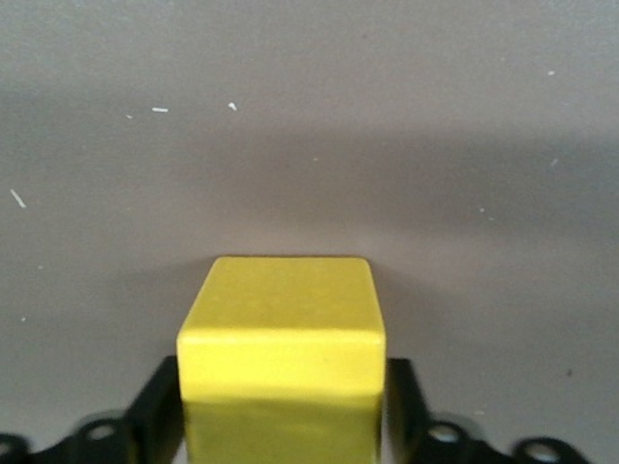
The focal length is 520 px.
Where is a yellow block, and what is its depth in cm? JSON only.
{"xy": [283, 335], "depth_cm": 12.7}
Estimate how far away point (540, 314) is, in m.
0.176
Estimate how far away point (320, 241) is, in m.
0.168
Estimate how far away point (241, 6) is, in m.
0.148
